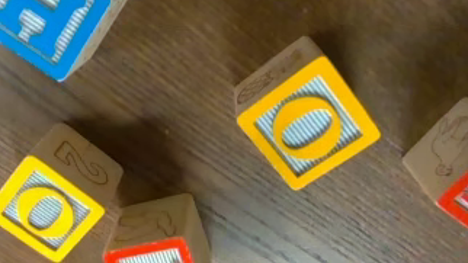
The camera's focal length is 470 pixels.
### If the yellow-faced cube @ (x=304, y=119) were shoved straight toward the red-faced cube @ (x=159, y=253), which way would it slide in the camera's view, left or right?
left

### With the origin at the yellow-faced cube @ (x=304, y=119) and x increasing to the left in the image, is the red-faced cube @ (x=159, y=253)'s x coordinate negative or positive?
positive

